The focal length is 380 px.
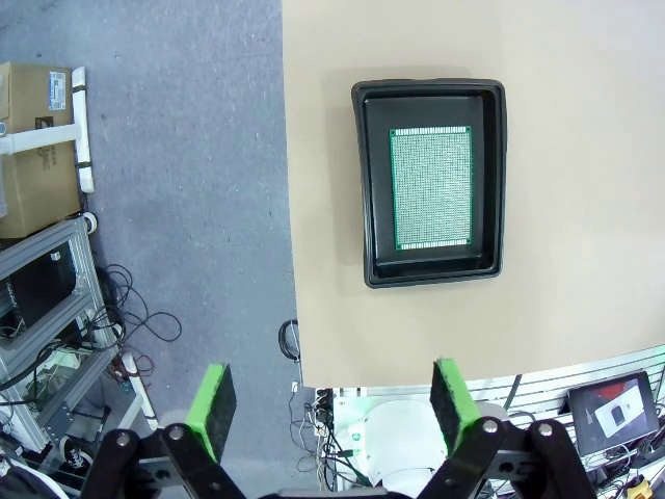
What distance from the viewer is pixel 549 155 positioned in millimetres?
337

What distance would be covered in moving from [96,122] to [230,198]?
0.618 metres

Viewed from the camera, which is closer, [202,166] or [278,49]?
[278,49]

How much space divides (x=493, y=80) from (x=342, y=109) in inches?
5.58

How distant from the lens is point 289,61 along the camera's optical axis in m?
0.314

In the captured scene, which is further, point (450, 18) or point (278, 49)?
point (278, 49)

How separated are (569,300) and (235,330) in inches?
50.10

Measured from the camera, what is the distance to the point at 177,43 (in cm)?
104.4

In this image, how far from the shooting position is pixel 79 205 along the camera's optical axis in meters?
1.221

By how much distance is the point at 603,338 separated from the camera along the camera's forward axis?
418 mm

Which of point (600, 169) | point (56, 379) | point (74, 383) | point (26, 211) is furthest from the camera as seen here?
point (56, 379)

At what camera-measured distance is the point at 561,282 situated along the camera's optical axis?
1.275 ft

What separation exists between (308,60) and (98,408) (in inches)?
83.11

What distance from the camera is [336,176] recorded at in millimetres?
353

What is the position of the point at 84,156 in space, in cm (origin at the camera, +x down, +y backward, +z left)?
(-36.8, -115.9, 93.4)

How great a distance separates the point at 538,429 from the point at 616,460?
1.109 m

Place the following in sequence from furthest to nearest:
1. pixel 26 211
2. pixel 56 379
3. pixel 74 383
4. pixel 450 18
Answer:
pixel 56 379 > pixel 74 383 > pixel 26 211 > pixel 450 18

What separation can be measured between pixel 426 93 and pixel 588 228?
249mm

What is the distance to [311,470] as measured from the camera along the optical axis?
5.858 feet

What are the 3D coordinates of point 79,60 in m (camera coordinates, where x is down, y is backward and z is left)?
(-0.733, -1.046, 0.960)

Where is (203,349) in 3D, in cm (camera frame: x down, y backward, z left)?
(40.4, -148.3, 54.7)

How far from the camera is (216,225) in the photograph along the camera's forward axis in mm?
1282

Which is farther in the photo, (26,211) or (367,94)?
(26,211)
